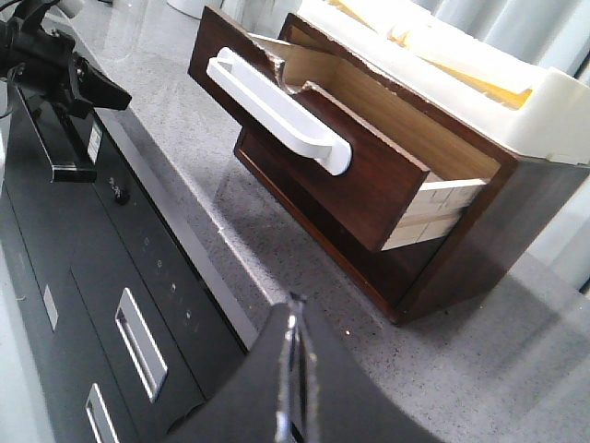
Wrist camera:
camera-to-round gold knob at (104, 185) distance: Round gold knob not visible.
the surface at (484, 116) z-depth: 41.2 cm.
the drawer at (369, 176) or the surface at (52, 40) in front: The drawer at (369, 176).
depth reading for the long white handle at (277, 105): 41.0 cm.
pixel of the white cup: White cup not found.
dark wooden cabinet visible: Yes.
